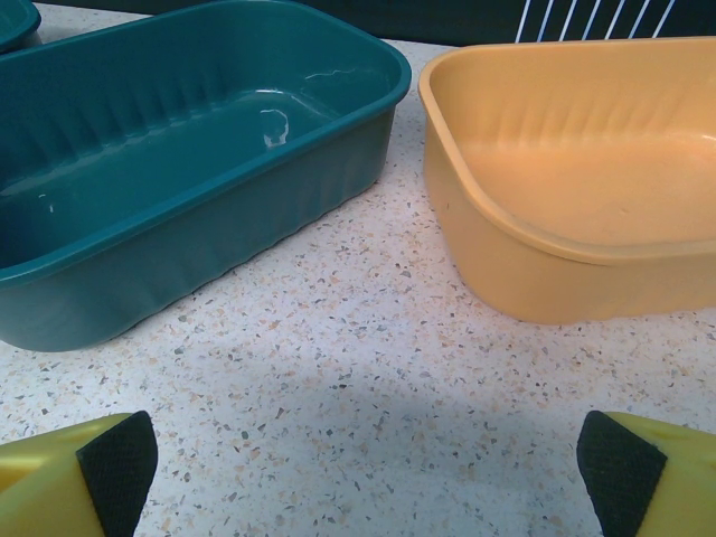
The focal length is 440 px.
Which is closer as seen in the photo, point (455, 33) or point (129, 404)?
point (129, 404)

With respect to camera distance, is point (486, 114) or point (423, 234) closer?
point (423, 234)

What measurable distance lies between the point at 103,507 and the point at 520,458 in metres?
0.14

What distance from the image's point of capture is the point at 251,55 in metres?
0.30

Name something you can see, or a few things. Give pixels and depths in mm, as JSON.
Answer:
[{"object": "teal tray", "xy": [190, 190], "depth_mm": 162}, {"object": "orange tray", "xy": [582, 190], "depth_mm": 264}]

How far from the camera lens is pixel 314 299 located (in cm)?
20.9

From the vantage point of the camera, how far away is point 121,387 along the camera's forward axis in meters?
0.18

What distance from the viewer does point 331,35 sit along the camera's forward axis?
26.9 centimetres

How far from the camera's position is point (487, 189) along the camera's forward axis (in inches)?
10.25

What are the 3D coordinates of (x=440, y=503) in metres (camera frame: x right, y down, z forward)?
(0.029, 0.082, 0.155)

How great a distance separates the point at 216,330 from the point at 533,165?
21.4 cm

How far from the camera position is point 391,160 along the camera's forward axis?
282mm

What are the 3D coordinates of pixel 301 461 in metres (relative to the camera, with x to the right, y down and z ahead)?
(-0.022, 0.070, 0.162)

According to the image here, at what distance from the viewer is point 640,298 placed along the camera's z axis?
18.2 cm

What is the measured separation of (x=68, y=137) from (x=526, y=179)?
28.5 centimetres

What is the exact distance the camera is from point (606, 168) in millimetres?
281

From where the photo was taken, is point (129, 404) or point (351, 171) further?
point (351, 171)

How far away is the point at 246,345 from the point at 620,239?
207mm
